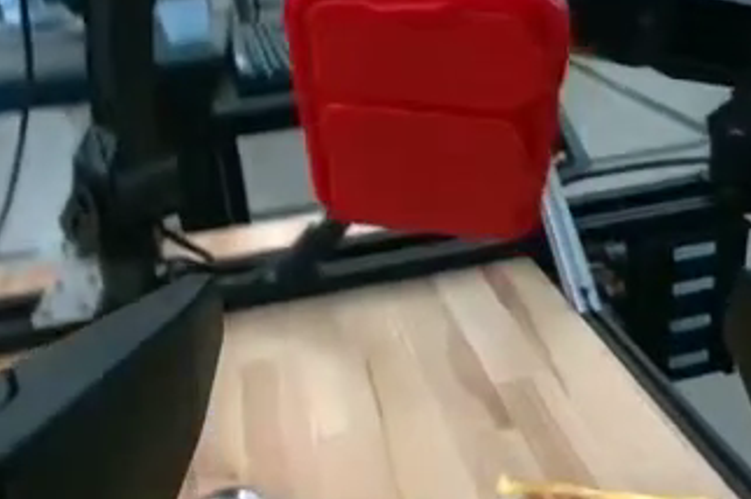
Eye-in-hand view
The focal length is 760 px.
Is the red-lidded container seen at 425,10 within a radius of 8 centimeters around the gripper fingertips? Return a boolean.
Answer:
true
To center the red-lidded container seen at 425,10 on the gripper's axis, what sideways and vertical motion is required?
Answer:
0.7 centimeters left / 3.8 centimeters up
